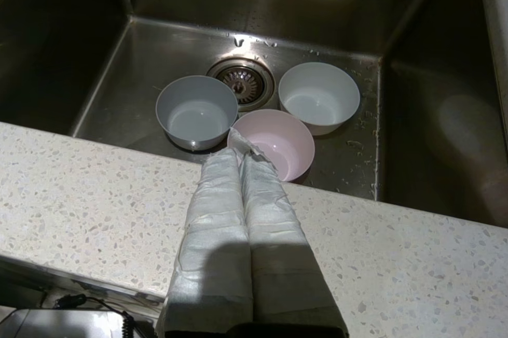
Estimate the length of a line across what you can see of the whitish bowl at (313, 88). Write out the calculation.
Physical span ≈ 12.0 cm
Endpoints: (290, 68), (347, 119)
Span in pixels = √((347 − 290)² + (119 − 68)²) = 76 px
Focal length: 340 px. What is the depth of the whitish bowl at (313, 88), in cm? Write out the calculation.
Distance = focal length × physical span ÷ span in pixels = 340 × 12.0 ÷ 76 = 53.7 cm
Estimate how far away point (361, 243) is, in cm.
21.2
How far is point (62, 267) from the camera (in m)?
0.211
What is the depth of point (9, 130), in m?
0.245
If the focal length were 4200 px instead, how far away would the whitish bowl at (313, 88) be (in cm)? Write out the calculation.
Distance = focal length × physical span ÷ span in pixels = 4200 × 12.0 ÷ 76 = 663.2 cm
